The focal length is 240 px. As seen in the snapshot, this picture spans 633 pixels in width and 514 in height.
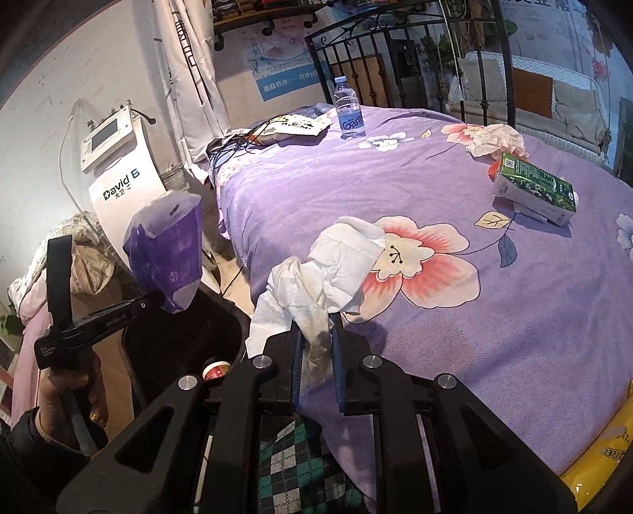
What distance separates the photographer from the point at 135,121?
77.0cm

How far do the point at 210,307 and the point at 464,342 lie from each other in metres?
0.462

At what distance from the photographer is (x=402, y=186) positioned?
1.095 ft

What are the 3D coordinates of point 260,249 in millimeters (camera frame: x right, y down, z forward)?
(-80, -9, 336)

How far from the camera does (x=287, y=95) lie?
1.317m

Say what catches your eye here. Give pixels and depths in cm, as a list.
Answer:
- purple floral bedspread (454, 324): 16.1 cm

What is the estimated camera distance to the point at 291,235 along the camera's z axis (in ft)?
1.034

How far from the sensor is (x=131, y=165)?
74.8 centimetres

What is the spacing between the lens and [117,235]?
0.777 meters

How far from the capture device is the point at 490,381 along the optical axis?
4.75 inches

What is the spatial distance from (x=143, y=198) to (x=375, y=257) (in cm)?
102.1

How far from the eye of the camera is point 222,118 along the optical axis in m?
0.936

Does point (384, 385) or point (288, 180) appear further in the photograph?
point (288, 180)

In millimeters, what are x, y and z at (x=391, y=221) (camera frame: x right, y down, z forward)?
(88, -41, 281)

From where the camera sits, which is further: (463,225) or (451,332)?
(463,225)

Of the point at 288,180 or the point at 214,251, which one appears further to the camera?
the point at 214,251

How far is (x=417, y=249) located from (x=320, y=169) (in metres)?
0.300

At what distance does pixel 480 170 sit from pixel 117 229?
1205mm
